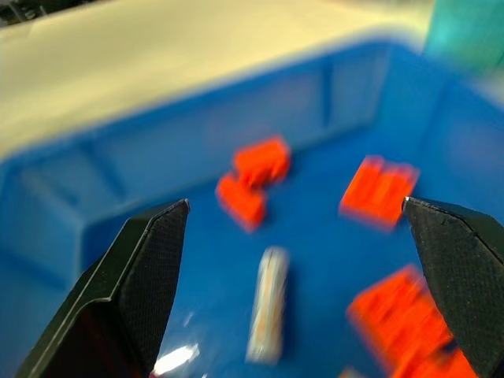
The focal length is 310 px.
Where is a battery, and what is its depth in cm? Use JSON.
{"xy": [266, 332], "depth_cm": 13.8}
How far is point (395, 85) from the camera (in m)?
0.192
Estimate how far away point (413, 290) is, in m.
0.137
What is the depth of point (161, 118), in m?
0.180
